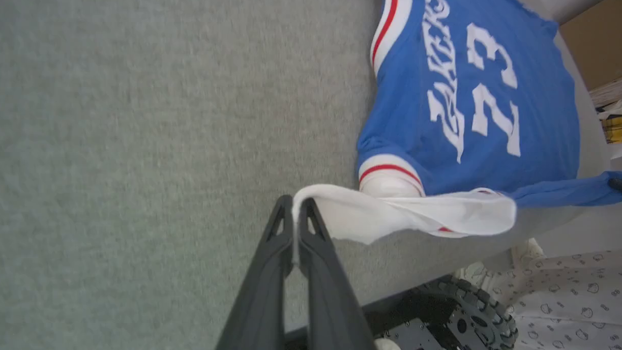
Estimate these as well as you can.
Question: Camera-to-pixel x=186, y=136 range? Reply in plain English.
Answer: The range from the camera to pixel x=186, y=136 is 13.2 centimeters.

Question: What is the depth value of pixel x=209, y=295? Reply in plain English.
Answer: From the viewpoint of this photo, pixel x=209, y=295 is 13.1 centimeters away.

Question: What is the distance between the camera and pixel x=307, y=26? Reply in plain English.
Answer: From the lens, pixel x=307, y=26 is about 17.2 centimeters away.

